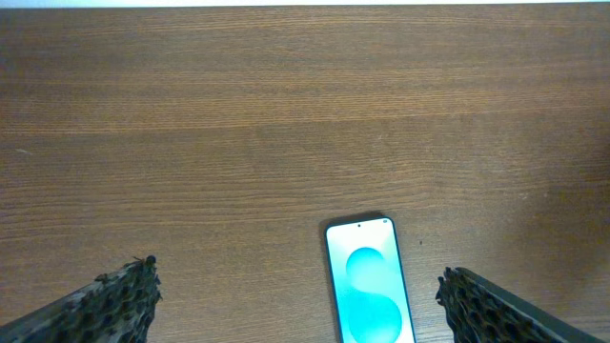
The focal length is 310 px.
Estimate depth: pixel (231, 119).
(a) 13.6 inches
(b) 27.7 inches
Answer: (a)
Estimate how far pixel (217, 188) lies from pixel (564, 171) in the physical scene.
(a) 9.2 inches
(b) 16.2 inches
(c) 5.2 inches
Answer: (b)
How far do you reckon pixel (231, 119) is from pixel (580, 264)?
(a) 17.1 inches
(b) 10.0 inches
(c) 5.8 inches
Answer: (a)
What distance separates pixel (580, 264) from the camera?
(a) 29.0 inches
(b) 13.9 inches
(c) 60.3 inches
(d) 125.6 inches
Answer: (b)
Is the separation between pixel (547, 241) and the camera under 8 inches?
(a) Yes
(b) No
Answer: (b)
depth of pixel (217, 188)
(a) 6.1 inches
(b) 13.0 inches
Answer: (b)
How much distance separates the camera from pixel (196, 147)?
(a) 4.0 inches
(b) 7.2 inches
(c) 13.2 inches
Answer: (c)
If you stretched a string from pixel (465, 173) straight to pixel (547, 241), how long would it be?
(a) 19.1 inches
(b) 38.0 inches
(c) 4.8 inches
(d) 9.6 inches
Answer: (c)
